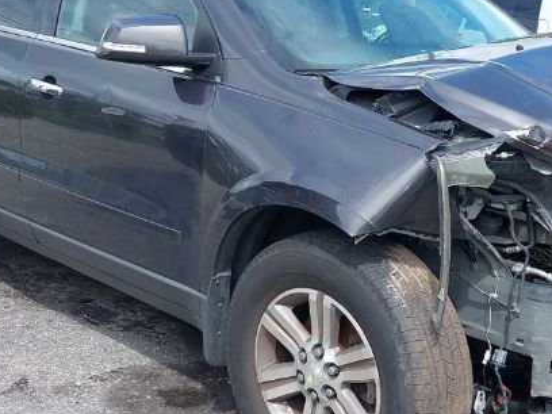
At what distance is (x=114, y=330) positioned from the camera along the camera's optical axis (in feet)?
15.1

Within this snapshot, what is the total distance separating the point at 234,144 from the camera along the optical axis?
3137 mm

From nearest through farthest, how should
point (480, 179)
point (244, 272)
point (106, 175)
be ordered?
point (480, 179), point (244, 272), point (106, 175)

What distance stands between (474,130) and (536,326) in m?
0.63

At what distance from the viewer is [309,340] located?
9.71 feet

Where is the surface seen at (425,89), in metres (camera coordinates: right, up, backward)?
(0.47, 0.37, -2.80)

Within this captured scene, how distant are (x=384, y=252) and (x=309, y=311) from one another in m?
0.39

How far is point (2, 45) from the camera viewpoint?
14.1 feet

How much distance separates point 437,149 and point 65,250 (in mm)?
2105

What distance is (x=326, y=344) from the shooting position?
115 inches

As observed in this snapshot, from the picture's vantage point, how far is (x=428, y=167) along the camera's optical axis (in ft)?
8.45

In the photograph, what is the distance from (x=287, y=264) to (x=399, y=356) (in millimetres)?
505

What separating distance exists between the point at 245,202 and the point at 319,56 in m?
0.64

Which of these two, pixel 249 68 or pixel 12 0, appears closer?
pixel 249 68

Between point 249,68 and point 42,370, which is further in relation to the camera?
point 42,370

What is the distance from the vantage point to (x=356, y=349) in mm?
2831

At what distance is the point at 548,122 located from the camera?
2686mm

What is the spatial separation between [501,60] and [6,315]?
2.96 meters

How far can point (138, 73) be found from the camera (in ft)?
11.7

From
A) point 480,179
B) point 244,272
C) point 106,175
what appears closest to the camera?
point 480,179

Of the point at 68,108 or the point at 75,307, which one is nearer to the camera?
the point at 68,108

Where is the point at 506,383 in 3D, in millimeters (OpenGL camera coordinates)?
(779, -597, -2995)

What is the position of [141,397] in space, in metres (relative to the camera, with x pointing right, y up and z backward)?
(-0.57, -0.81, -3.87)
